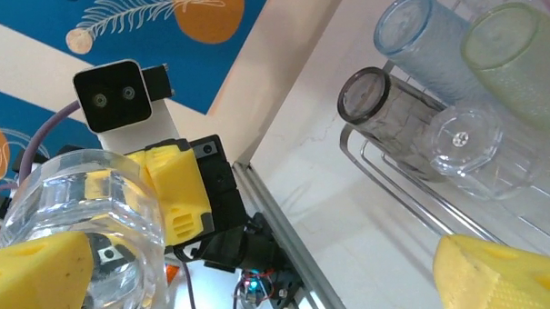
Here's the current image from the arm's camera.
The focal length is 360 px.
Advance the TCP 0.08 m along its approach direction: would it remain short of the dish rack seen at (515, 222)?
Yes.
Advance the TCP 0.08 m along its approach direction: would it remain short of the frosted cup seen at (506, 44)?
Yes.
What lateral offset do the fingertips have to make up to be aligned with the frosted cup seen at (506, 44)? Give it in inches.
Right: 7.3 in.
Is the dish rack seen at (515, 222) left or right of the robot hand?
Right.
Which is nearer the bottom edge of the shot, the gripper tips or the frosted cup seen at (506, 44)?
The gripper tips.
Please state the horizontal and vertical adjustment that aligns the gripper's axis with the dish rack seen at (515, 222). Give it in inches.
Right: 9.6 in / down: 6.5 in.
